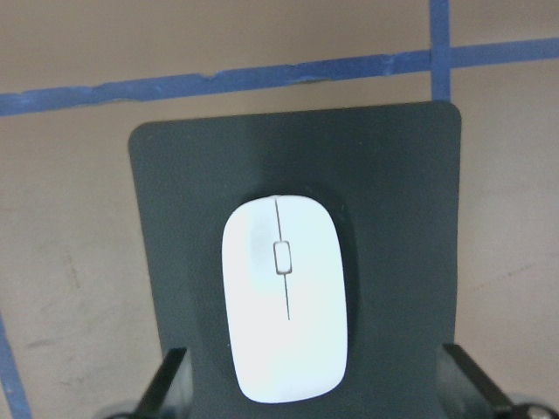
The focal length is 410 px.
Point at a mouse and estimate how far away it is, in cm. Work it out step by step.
Position in the image: (284, 288)
Opposite edges: (225, 304), (344, 292)
Size in pixels = √((344 − 225)² + (304 − 292)²) = 120 px
Actual size ≈ 5.8 cm
Distance from the camera = focal length × actual size ÷ size in pixels = 410 × 5.8 ÷ 120 = 19.8 cm
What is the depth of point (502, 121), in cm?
20.4
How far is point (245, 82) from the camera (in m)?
0.187
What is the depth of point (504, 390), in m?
0.246
